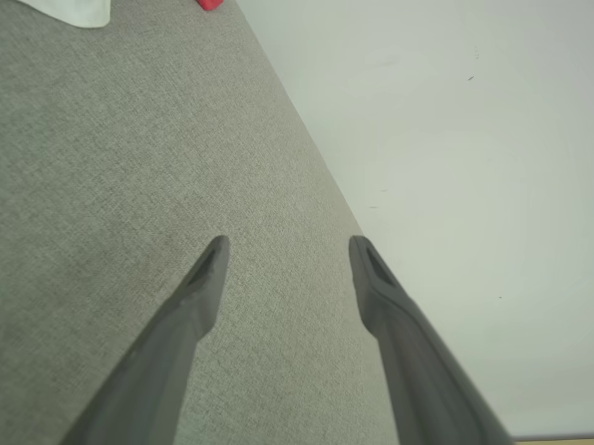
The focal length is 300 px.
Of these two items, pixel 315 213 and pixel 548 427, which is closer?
pixel 315 213

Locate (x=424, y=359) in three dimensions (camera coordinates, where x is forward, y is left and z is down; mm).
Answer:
(65, -27, 29)

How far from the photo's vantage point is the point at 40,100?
0.11 metres

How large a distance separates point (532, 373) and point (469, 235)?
1.943ft

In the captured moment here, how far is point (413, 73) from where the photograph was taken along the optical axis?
19.35 inches

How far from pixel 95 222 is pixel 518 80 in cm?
60.2

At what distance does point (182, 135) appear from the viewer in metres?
0.17

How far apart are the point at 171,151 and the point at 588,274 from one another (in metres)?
0.90

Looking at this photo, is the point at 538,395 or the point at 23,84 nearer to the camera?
the point at 23,84

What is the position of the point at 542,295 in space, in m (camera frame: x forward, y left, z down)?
(0.731, -0.582, 0.173)

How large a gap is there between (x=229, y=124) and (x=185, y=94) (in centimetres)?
3.8

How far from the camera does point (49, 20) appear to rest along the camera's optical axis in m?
0.12

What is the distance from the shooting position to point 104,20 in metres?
0.14

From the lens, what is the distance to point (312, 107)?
1.799 ft

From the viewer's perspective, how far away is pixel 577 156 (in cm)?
53.1

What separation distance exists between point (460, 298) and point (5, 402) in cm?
86.2

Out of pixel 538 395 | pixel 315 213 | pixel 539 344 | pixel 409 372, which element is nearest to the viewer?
pixel 409 372

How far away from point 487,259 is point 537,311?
9.09 inches

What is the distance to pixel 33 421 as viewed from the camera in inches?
3.72

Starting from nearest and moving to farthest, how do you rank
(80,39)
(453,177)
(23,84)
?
(23,84) < (80,39) < (453,177)

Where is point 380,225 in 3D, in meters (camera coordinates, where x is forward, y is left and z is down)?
(0.685, -0.185, 0.008)

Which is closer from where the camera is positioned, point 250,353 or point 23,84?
point 23,84

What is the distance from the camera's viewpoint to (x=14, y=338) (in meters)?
0.10
